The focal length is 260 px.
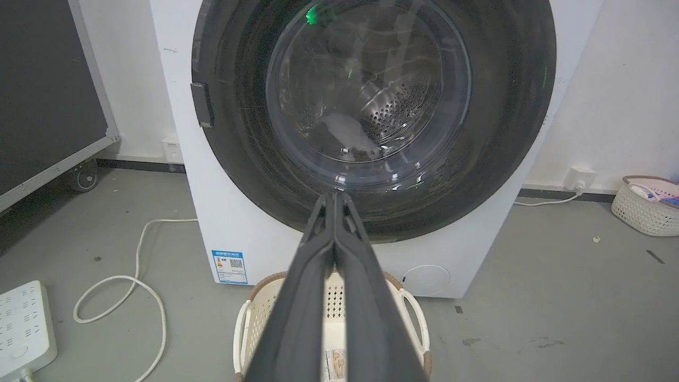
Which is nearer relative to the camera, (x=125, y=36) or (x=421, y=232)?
(x=421, y=232)

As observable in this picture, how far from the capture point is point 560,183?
1083mm

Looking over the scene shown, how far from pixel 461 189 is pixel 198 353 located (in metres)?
0.603

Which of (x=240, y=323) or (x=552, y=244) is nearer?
(x=240, y=323)

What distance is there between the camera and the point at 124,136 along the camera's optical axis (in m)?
1.053

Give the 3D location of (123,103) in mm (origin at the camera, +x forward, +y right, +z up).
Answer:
(984, -844, 321)

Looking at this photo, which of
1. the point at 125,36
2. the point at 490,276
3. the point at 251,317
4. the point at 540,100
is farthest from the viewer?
the point at 125,36

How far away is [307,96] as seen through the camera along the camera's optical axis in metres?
0.427

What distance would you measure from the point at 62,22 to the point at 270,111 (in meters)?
0.942

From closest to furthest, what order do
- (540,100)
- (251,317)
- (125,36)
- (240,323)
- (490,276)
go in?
(540,100) → (240,323) → (251,317) → (490,276) → (125,36)

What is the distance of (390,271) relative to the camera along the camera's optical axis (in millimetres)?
591

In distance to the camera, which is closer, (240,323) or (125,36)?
(240,323)

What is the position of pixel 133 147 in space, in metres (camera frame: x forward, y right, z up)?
(1.080, -0.874, 0.159)

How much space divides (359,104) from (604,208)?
1.307 metres

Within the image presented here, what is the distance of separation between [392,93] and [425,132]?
0.091 meters

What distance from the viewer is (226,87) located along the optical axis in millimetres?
367

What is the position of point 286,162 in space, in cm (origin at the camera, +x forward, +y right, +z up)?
(44.8, -8.9, 3.9)

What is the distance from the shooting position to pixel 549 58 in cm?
30.8

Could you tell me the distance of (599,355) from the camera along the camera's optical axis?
0.553 m

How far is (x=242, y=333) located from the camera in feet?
1.398

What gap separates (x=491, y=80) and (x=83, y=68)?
125.0cm

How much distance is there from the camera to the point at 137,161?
111.0 centimetres

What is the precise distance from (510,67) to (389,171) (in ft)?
0.783
